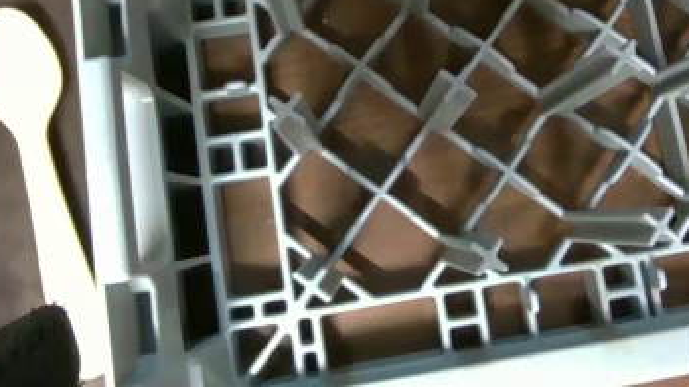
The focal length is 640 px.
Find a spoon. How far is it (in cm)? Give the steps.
Location: (22, 79)
Edge pixels: (4, 9), (96, 376)
Apparent size = sqrt((96 - 4)^2 + (376 - 9)^2) = 378 px
Physical size: about 16.1 cm
Distance = focal length * physical size / apparent size = 640 * 16.1 / 378 = 27.3 cm
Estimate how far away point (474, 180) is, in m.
0.28
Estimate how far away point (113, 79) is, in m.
0.19
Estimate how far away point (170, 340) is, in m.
0.20
